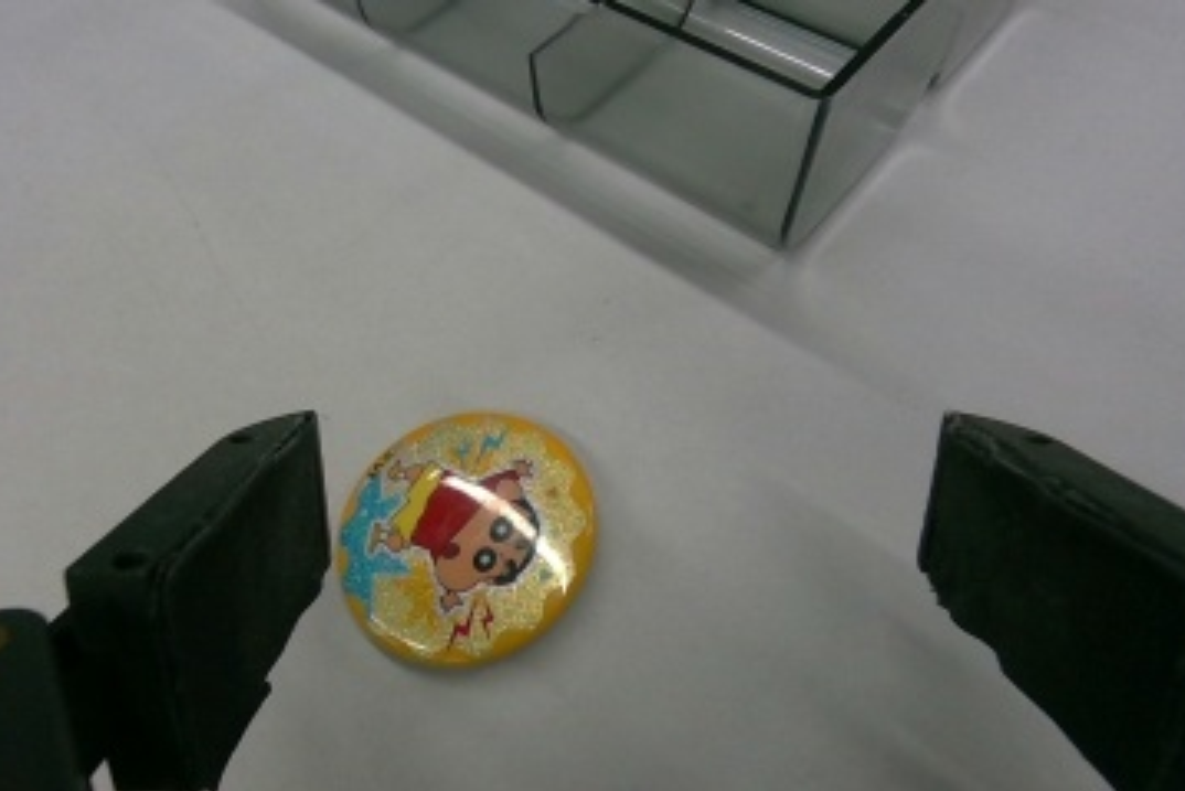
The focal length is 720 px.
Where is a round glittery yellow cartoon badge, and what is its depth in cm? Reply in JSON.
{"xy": [468, 527], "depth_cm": 11.5}
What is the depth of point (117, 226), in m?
0.165
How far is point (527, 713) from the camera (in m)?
0.108
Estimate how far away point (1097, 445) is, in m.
0.122
